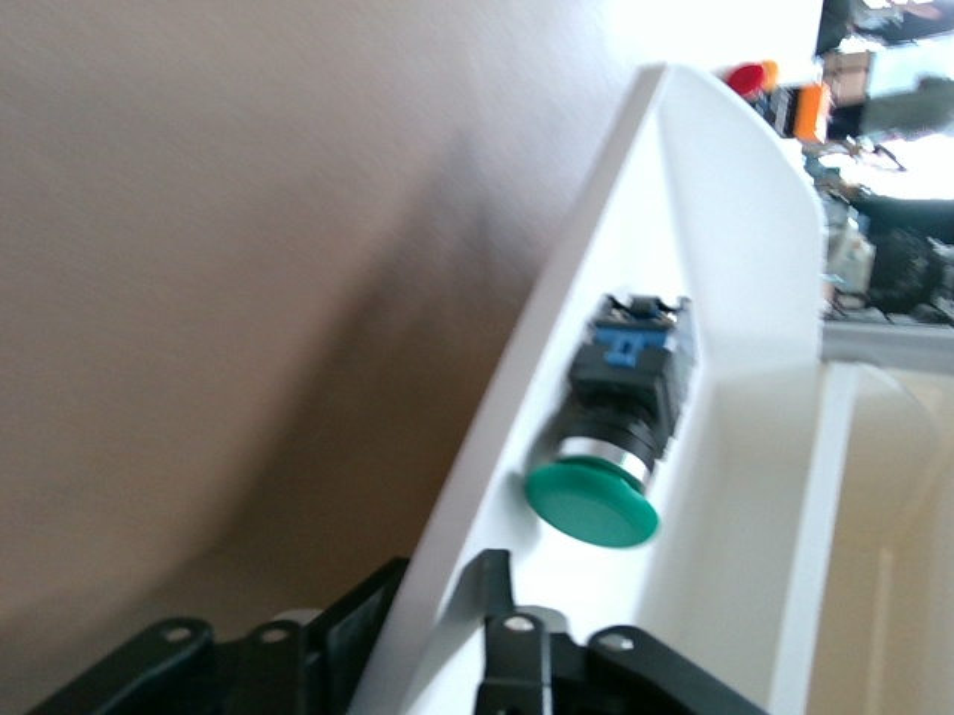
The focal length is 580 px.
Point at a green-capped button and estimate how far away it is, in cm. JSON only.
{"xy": [582, 495], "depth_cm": 14.4}
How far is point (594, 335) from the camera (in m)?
0.17
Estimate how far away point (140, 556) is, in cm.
15.1
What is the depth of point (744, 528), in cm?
30.8
